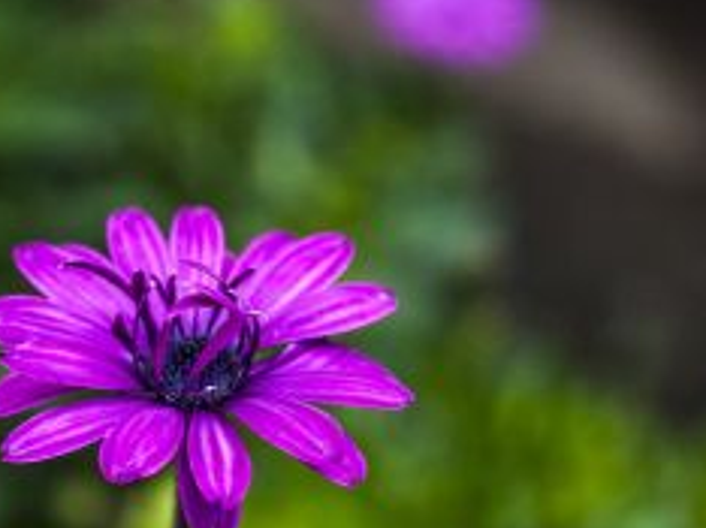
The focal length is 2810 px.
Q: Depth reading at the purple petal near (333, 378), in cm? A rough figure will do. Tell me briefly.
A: Approximately 35cm.
